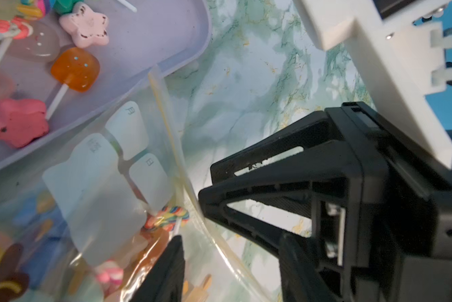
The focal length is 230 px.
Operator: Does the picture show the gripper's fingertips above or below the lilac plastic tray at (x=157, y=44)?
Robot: below
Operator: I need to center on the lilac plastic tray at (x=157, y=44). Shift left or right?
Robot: left
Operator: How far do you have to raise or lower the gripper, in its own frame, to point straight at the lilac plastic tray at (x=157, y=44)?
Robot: up 2.3 inches
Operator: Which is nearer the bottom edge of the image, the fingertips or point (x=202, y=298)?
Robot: point (x=202, y=298)
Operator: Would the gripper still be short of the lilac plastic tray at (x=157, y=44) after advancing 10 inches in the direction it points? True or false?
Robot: false
